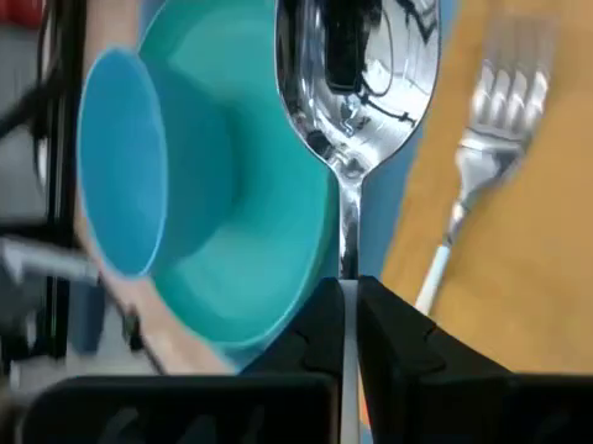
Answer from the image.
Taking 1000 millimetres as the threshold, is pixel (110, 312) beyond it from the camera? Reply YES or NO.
NO.

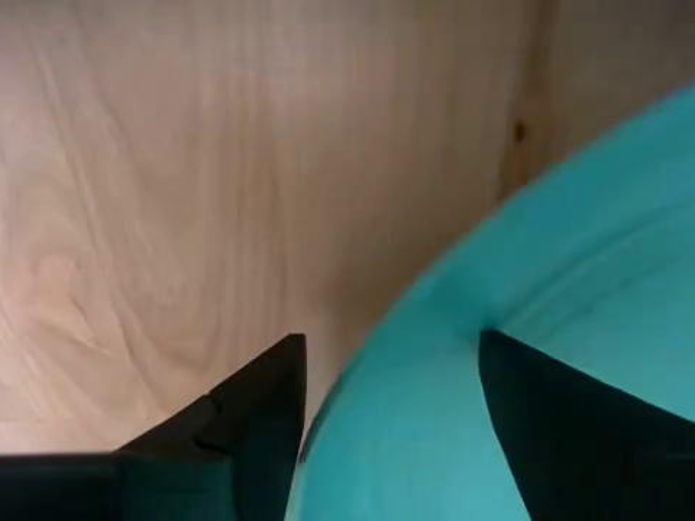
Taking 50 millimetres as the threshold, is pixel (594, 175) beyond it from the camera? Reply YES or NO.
YES.

